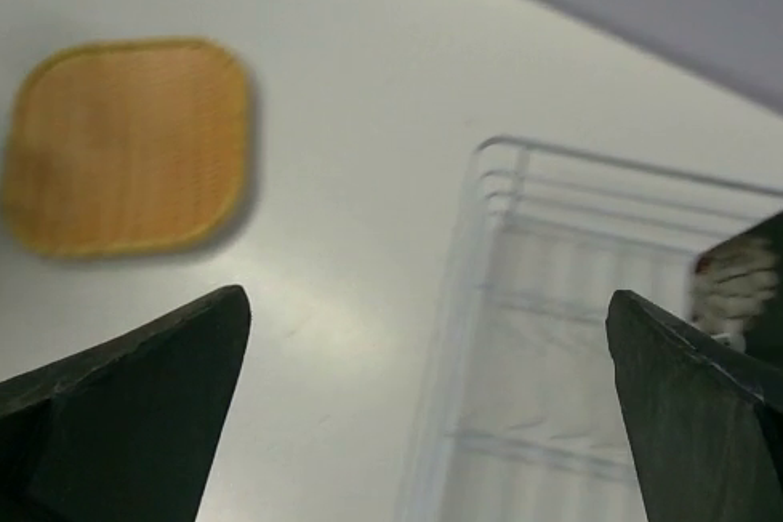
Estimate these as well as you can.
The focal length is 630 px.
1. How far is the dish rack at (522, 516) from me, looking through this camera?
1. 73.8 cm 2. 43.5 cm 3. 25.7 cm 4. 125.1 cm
2. 43.5 cm
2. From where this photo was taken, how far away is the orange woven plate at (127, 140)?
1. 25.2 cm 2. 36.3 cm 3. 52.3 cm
3. 52.3 cm
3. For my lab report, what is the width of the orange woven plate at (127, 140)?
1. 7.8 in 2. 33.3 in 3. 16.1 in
1. 7.8 in
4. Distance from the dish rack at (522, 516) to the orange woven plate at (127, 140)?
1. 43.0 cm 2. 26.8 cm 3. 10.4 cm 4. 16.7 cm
1. 43.0 cm
